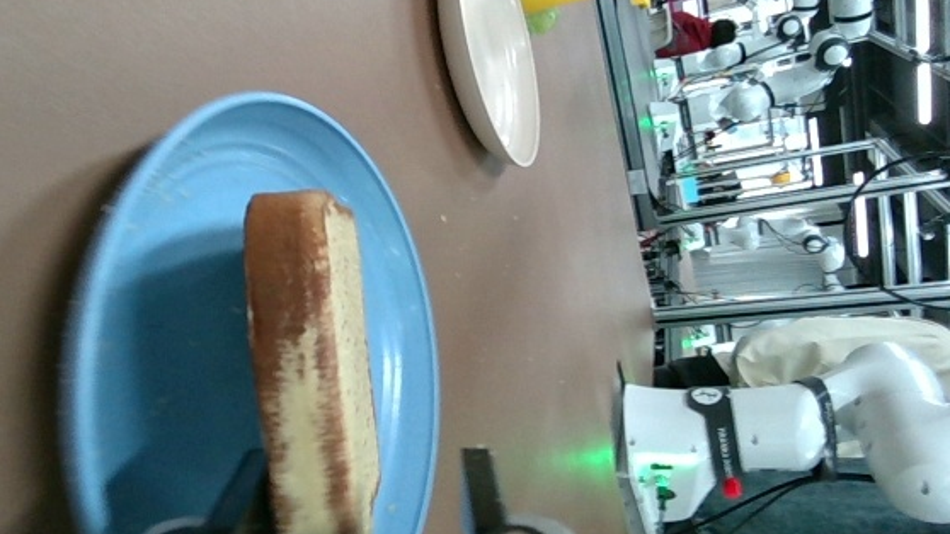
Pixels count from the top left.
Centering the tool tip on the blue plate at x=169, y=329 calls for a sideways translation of 64 millimetres left.
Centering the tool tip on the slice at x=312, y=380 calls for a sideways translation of 10 millimetres left.
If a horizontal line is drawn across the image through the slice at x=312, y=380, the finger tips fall below it.
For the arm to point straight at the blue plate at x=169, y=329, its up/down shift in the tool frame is 30 millimetres up.
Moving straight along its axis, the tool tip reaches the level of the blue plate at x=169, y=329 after 40 millimetres.
